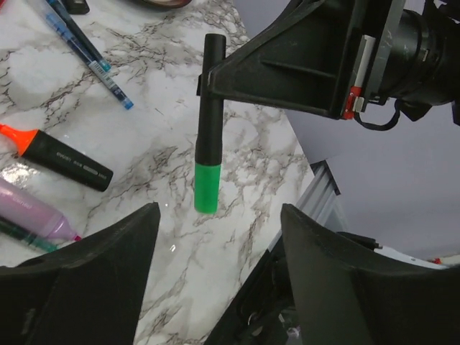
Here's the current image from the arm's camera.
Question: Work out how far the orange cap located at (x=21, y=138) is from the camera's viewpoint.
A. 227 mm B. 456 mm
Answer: A. 227 mm

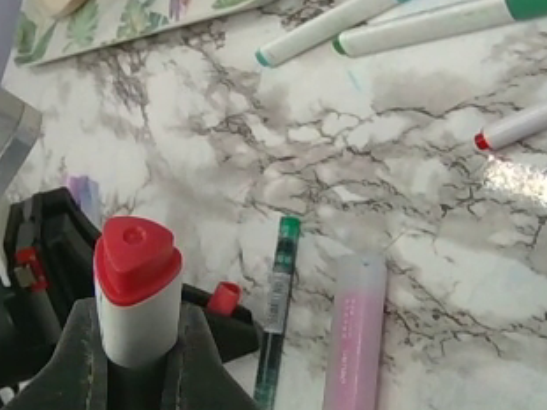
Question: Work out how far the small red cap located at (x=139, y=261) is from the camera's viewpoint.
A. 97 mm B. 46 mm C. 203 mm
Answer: A. 97 mm

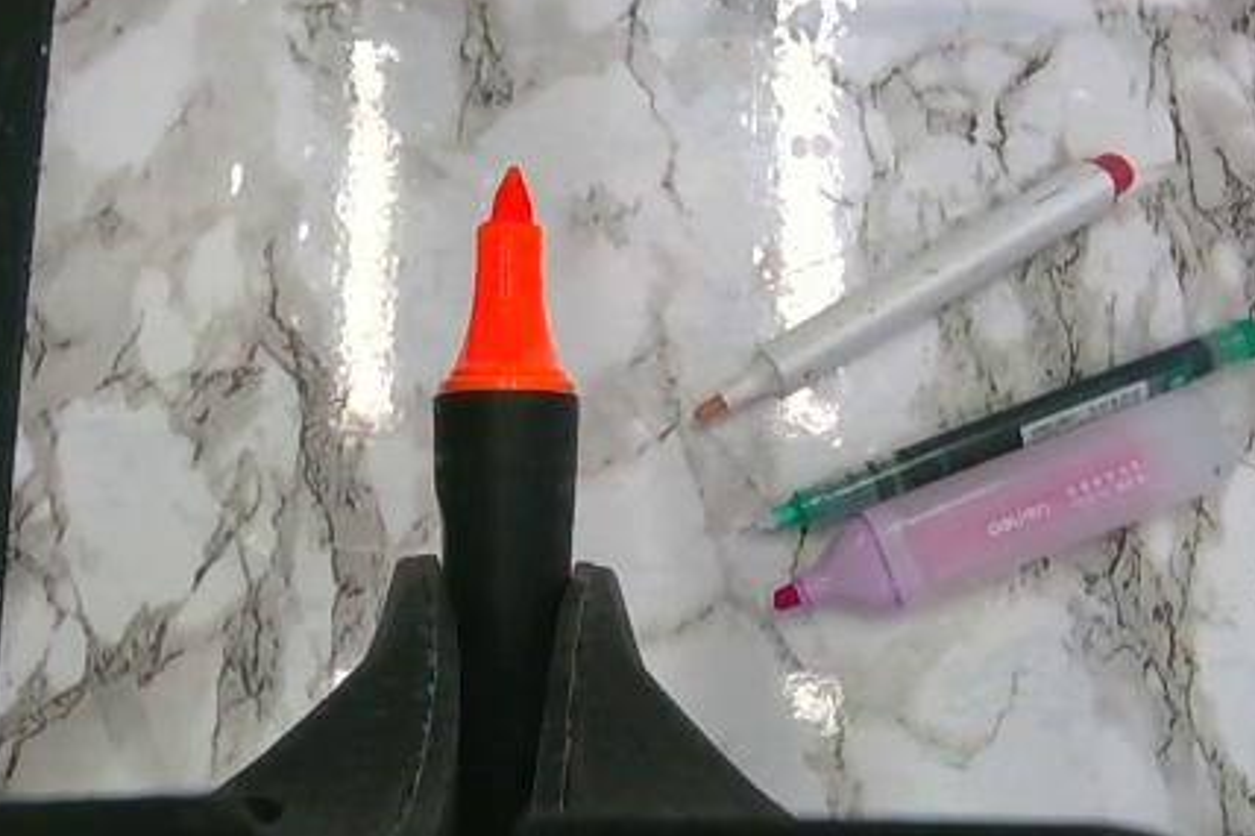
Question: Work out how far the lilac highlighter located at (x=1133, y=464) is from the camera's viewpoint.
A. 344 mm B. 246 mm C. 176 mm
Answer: B. 246 mm

